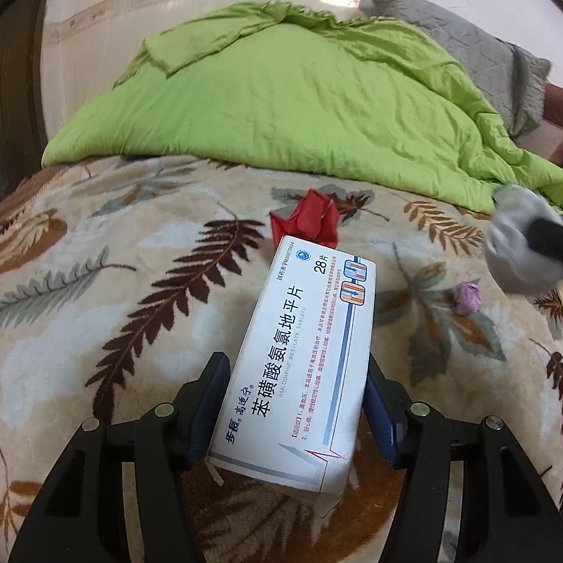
1. The white medicine box: how wide?
~49 millimeters.
2. Nearer to camera: the leaf-patterned blanket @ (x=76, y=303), or the small purple paper ball?
The leaf-patterned blanket.
3. Identify whichever of the white medicine box and the crumpled red wrapper lies farther from the camera.
The crumpled red wrapper.
4. Distance, the white medicine box @ (x=306, y=346) to the small purple paper ball @ (x=467, y=296)?
~192 millimeters.
5. I want to know how far the green duvet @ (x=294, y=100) is from the camera.
~385 millimeters.
